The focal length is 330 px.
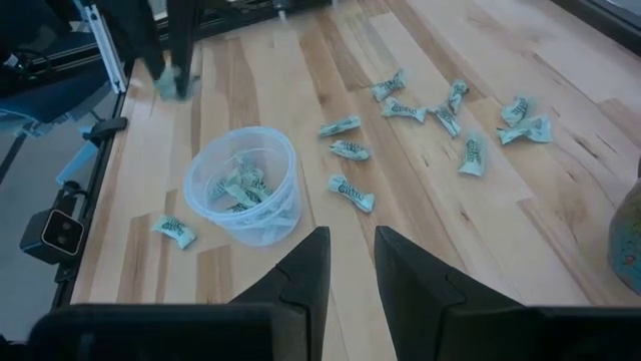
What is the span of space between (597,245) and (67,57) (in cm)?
90.9

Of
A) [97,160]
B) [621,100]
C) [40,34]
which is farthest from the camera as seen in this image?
[40,34]

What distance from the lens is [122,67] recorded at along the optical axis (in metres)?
0.614

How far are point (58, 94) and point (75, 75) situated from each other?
0.789 metres

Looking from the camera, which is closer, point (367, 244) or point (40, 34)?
point (367, 244)

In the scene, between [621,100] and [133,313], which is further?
[621,100]

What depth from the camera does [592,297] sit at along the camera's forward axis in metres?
0.261

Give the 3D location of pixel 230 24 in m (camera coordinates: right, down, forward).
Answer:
(-0.179, -0.317, 0.649)

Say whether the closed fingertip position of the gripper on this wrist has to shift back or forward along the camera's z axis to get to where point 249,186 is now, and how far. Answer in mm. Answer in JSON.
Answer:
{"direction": "forward", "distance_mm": 217}

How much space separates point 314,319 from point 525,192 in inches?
13.12

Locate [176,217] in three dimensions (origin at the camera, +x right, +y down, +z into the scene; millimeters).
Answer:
(-172, 41, 389)

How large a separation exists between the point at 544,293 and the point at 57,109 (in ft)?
5.360

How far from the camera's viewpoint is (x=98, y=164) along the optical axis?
18.63 inches

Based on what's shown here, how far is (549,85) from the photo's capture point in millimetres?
405

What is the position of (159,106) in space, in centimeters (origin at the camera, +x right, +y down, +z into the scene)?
(-26.4, -12.5, 53.2)

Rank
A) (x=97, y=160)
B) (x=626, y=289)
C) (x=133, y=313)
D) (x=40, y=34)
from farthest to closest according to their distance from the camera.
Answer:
(x=40, y=34)
(x=97, y=160)
(x=626, y=289)
(x=133, y=313)

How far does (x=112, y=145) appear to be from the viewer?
494mm

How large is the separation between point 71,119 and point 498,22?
163.1cm

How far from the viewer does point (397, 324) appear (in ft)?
0.276

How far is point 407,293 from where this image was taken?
76 mm

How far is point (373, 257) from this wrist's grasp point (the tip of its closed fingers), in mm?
216

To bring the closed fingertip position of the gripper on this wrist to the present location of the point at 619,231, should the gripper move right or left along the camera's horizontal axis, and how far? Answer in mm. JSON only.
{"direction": "right", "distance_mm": 212}

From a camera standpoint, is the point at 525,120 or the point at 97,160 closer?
the point at 525,120

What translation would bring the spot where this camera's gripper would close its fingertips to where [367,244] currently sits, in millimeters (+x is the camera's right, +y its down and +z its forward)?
(36, 43, 215)

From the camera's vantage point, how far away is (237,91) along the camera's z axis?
0.518m

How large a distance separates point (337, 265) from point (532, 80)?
0.347 meters

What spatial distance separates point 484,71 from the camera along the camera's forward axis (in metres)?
0.442
